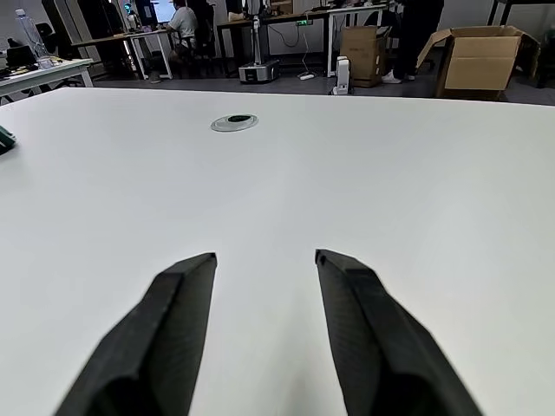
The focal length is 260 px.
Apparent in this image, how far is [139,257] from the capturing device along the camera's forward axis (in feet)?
0.65

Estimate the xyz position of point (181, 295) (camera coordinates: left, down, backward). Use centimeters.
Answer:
(2.5, 1.9, -7.0)

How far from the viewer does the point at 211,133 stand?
1.255 feet

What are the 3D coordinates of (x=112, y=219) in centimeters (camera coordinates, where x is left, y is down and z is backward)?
(14.9, -0.4, -24.0)

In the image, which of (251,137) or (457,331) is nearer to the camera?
(457,331)

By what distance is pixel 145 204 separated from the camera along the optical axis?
254mm

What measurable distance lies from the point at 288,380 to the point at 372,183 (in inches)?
7.35

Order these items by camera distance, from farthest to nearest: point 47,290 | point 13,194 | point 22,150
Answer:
point 22,150, point 13,194, point 47,290

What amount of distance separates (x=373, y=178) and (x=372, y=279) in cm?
20.1

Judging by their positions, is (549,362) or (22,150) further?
(22,150)

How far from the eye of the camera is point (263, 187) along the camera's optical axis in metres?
0.26

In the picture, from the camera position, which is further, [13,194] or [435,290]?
[13,194]

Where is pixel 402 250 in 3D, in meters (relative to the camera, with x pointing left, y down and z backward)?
(-0.087, 0.018, -0.181)

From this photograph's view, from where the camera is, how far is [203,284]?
8.8 centimetres

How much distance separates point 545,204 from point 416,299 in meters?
0.15

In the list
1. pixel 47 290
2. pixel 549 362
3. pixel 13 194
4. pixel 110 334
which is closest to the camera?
pixel 110 334

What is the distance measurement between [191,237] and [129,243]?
5.0 centimetres

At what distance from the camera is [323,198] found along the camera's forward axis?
0.774 feet

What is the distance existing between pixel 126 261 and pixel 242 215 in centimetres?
9.5

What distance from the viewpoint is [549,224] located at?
0.620 feet

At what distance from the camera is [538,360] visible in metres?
0.12

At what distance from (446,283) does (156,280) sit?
16.1 cm

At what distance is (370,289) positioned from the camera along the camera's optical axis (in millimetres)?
69
